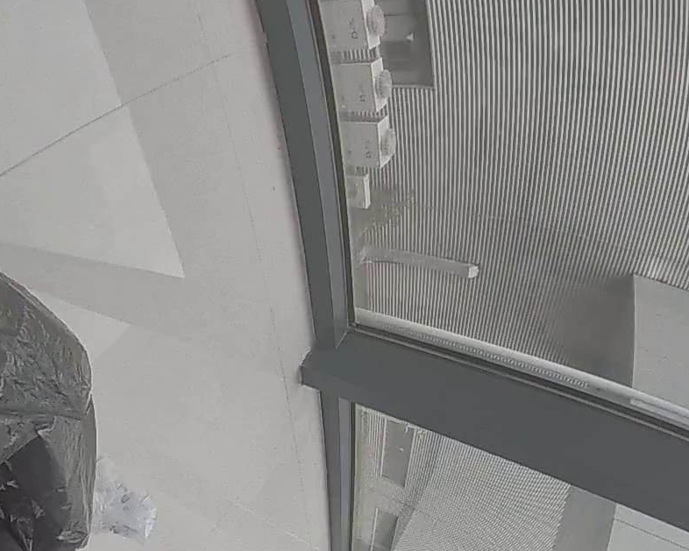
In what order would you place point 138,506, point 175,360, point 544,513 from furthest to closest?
point 544,513, point 175,360, point 138,506

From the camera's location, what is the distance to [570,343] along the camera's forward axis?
2.945 feet

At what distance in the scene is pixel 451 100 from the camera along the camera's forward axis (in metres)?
0.743

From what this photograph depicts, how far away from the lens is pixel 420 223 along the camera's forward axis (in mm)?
887

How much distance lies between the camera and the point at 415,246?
919 mm

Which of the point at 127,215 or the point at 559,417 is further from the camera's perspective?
the point at 559,417

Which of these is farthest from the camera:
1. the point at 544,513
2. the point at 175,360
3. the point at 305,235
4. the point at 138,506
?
the point at 544,513

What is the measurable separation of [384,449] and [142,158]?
1095 millimetres

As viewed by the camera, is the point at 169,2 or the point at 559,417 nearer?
the point at 169,2

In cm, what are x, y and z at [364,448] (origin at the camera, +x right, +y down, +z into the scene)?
(8.0, 51.2, 135.9)

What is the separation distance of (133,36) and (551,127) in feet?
1.932

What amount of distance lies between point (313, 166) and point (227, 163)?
0.590ft

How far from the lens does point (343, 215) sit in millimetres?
908

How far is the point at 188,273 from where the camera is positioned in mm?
613

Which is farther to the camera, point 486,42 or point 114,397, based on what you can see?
point 486,42

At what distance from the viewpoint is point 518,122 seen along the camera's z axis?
2.380ft

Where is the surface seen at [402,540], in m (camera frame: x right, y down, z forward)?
(0.275, 0.954, 1.577)

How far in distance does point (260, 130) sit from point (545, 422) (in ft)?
2.454

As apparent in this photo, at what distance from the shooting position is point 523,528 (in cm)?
124.5

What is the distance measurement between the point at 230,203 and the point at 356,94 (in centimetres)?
29.5

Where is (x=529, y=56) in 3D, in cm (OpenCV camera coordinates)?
(27.9, -31.3, 66.7)

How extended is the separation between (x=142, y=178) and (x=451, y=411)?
0.722m

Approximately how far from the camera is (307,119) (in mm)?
749
